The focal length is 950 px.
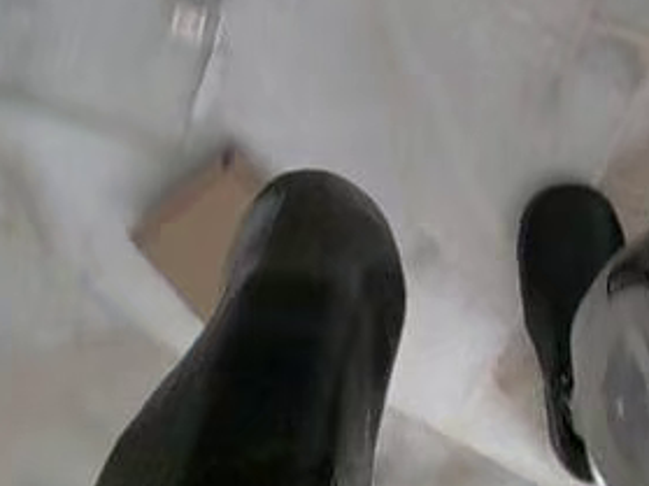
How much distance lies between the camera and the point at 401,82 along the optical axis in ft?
2.019

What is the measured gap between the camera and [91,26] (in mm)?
643

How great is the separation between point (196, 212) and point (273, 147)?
0.222ft

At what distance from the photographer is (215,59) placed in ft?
2.075

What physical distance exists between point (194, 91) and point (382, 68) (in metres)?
0.125

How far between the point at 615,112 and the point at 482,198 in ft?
0.339

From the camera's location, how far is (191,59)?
2.084 feet

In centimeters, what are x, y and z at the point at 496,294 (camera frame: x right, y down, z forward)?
(11.7, 3.4, 63.3)

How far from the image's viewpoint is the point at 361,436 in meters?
0.078

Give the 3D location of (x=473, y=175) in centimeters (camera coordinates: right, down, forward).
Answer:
(9.9, -4.4, 62.0)

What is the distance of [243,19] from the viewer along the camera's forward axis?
62.3 centimetres

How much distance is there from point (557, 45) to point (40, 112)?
1.129 feet

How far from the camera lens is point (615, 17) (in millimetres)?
585

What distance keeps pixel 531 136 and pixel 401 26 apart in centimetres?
11.0

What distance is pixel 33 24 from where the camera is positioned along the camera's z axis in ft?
2.134

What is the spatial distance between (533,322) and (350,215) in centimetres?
54.7

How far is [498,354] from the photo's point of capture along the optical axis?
640mm

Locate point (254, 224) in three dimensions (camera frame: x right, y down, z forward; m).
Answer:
(-0.006, -0.002, 0.094)
